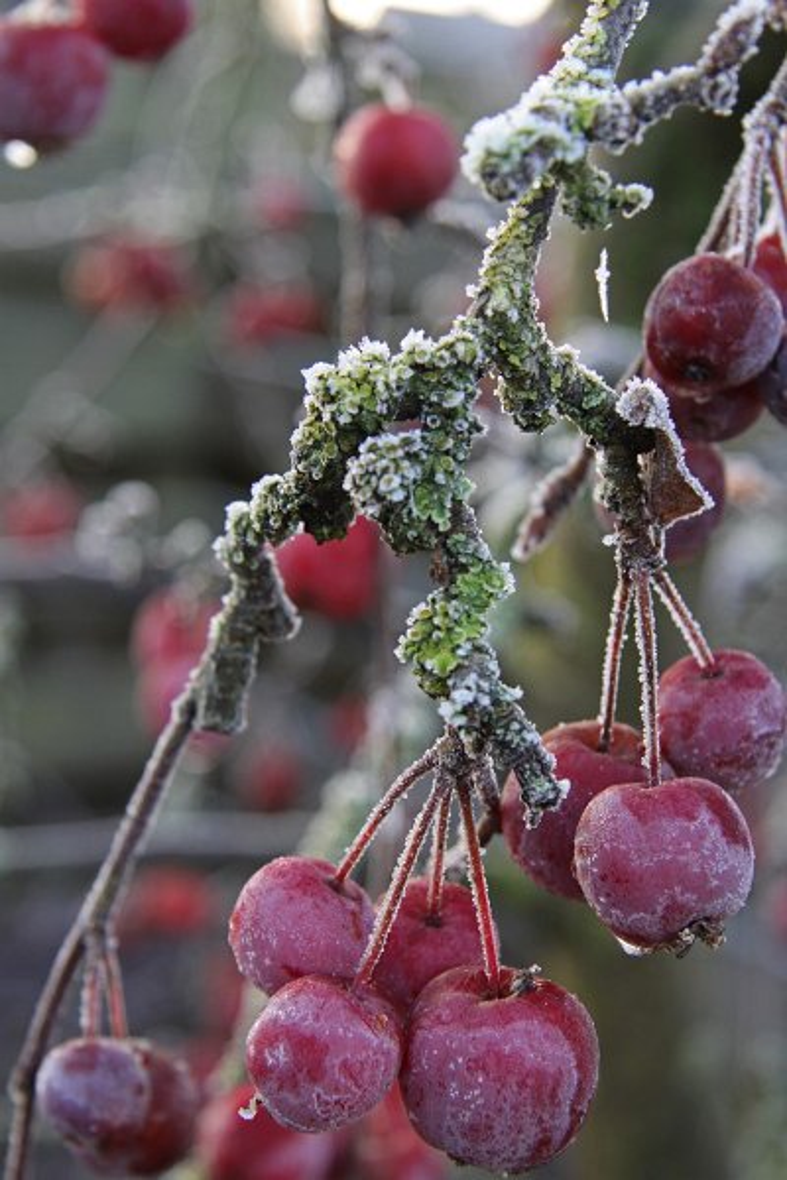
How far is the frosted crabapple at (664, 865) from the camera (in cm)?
38.4
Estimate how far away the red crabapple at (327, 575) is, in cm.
80.6
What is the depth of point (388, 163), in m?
0.665
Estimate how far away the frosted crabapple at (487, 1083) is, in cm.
38.2
